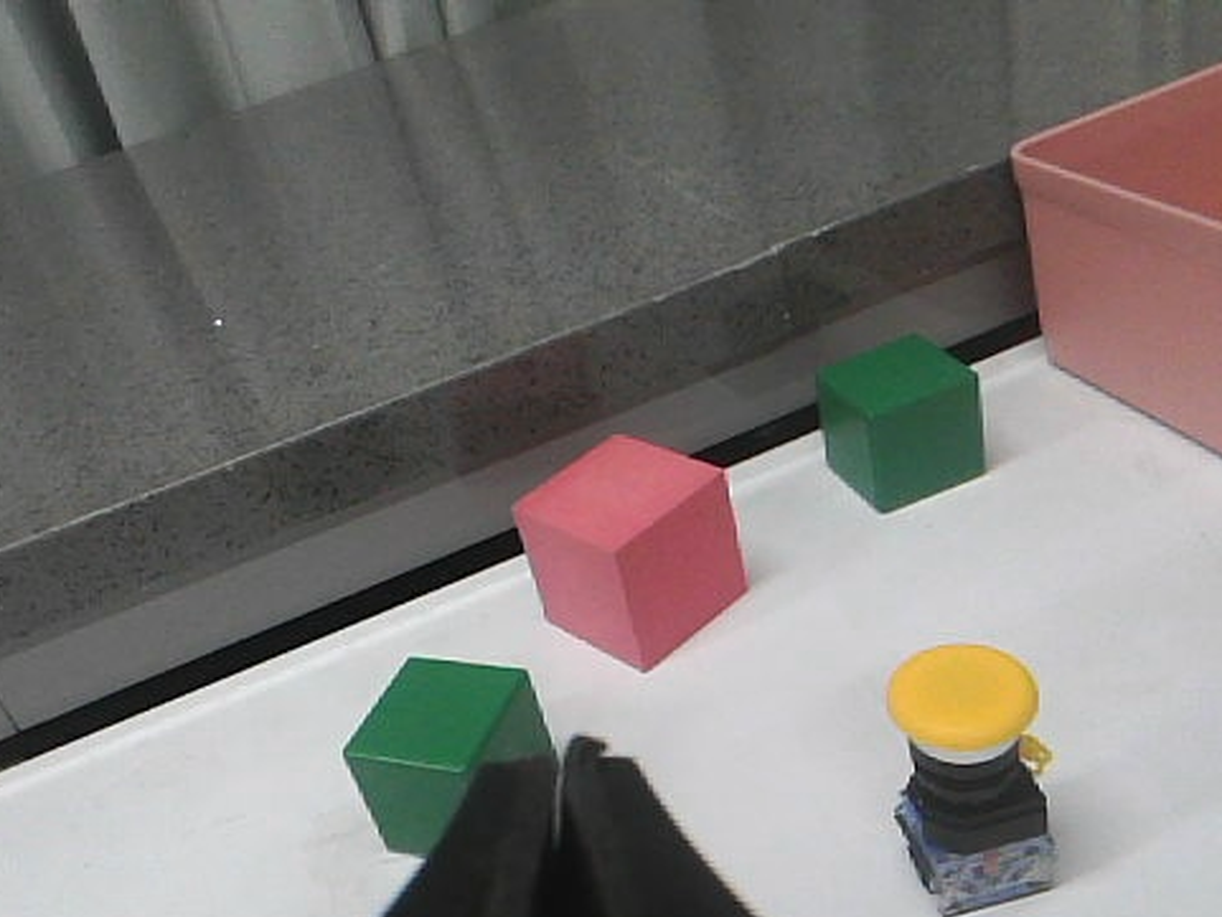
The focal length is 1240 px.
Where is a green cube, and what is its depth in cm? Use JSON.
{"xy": [445, 717], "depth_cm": 41.3}
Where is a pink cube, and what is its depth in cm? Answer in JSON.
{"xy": [628, 532], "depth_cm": 45.6}
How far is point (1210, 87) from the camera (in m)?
0.543
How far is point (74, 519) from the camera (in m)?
0.489
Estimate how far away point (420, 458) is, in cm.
52.5
